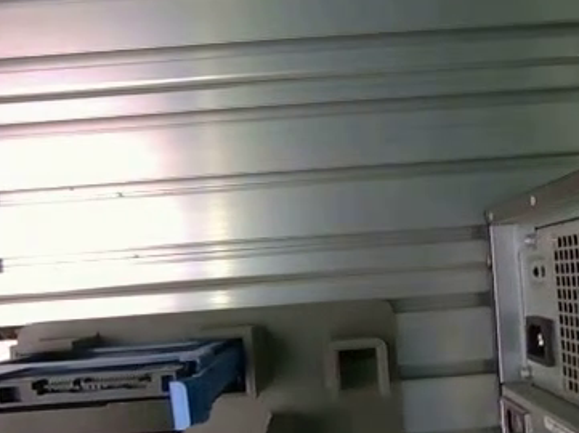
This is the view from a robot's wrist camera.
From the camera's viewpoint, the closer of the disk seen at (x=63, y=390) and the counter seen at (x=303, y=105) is the disk.
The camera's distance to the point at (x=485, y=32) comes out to 38 cm.
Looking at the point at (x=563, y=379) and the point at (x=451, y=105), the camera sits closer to the point at (x=563, y=379).
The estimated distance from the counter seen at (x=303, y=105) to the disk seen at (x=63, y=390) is 22 cm.
